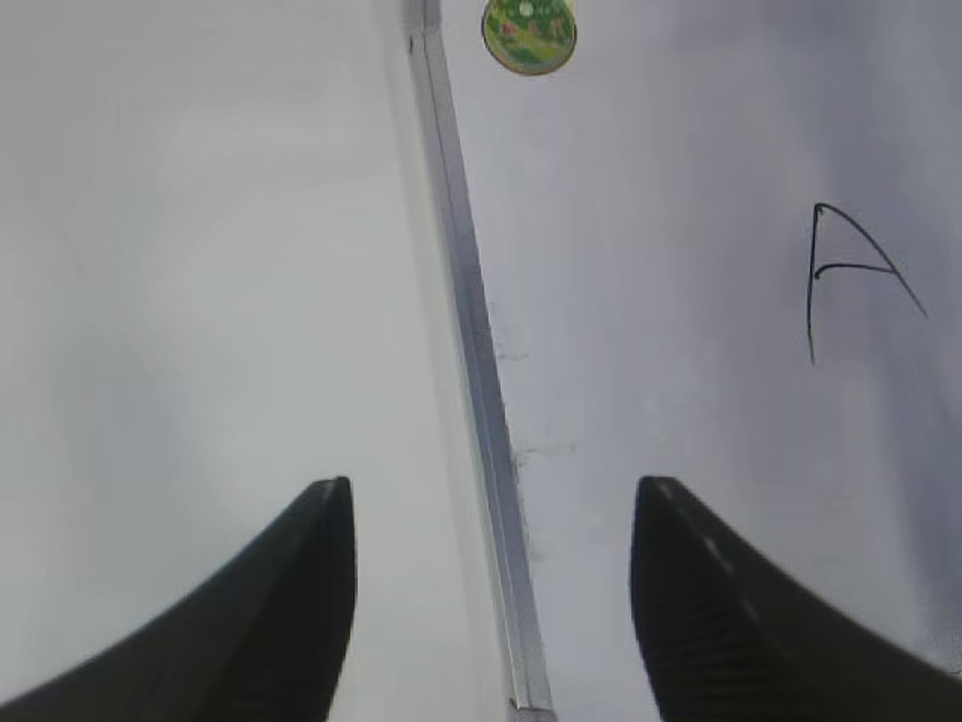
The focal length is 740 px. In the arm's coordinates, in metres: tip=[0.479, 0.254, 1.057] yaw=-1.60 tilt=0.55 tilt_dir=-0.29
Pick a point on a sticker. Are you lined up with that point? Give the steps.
Sticker: pixel (529, 33)
Where the gripper would land: (403, 485)
Offset right in the picture ~ 0.067 m
Offset up in the picture ~ 0.266 m
Picture right, in the arm's axes = (cos(yaw), sin(yaw)) = (cos(-1.60), sin(-1.60)) = (-0.029, -1.000)
Picture up, in the arm's axes = (-sin(yaw), cos(yaw)) = (1.000, -0.029)
Move = offset right * picture right + offset up * picture up = 0.067 * (-0.029, -1.000) + 0.266 * (1.000, -0.029) = (0.264, -0.075) m
Target = tip + move = (0.479, 0.254) + (0.264, -0.075) = (0.743, 0.179) m
Length of the move = sqrt(0.264**2 + (-0.075)**2) = 0.274 m
Lined up (within 0.02 m)? 0.274 >= 0.02, so no
